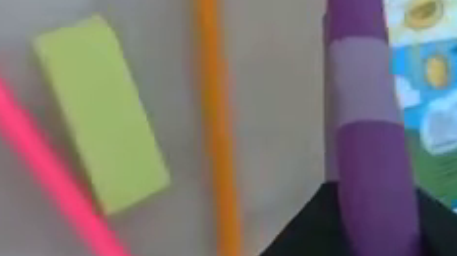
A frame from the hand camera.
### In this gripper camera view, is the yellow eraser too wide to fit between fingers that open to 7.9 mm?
yes

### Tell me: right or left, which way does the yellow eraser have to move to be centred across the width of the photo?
right

